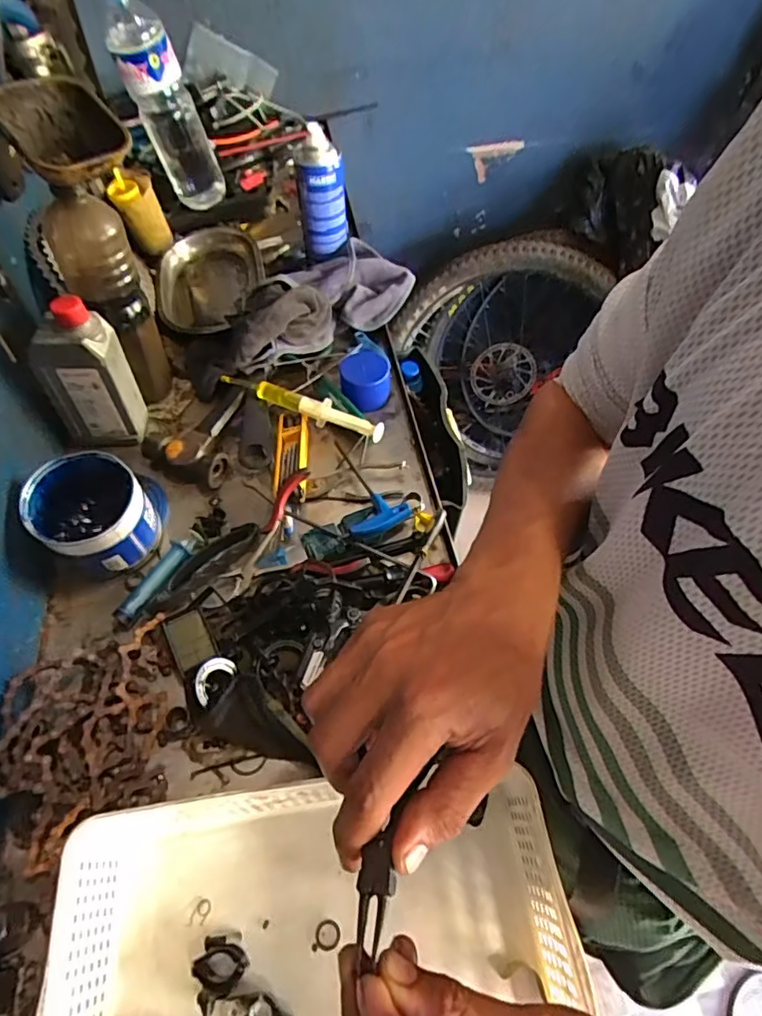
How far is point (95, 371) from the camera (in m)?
0.58
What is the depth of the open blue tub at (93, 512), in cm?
56.2
